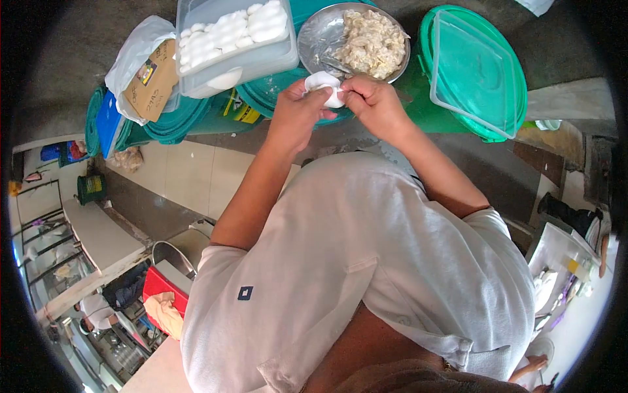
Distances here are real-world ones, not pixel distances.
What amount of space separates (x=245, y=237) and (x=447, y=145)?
4.501ft

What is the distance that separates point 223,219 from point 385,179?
0.269 meters

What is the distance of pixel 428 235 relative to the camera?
18.7cm

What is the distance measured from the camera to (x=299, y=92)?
27.4cm

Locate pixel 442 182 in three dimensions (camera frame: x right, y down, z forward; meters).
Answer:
(0.198, -0.012, 0.274)

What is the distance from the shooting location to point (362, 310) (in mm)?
147

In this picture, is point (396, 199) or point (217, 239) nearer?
point (396, 199)

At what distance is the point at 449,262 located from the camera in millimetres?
155

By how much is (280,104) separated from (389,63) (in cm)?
26.6

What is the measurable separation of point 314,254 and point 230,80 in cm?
38.6

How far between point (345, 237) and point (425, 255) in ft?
0.280

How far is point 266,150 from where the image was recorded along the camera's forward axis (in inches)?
10.70

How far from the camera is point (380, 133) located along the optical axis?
0.888 feet

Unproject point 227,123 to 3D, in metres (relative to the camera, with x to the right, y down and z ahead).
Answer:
(-0.353, -0.261, 0.705)

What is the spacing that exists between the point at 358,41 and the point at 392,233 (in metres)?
0.389

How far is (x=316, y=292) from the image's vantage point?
161 millimetres

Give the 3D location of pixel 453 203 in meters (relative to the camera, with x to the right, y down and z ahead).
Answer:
(0.228, 0.023, 0.281)

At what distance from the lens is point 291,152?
0.294 meters

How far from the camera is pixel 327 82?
0.934 feet
